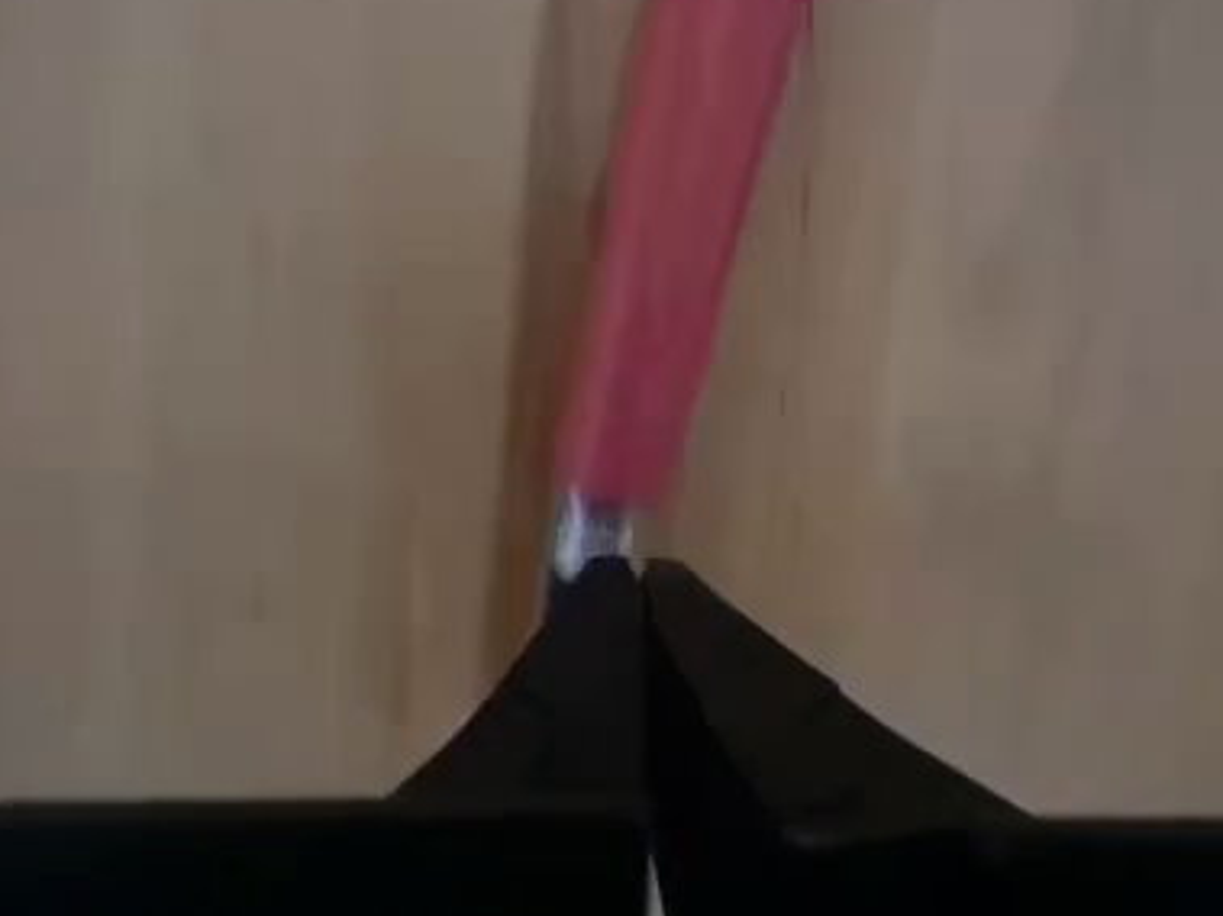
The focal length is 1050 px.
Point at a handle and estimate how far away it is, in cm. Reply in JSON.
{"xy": [672, 233], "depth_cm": 11.7}
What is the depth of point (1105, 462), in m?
0.134
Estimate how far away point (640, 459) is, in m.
0.122
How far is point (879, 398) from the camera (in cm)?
12.9
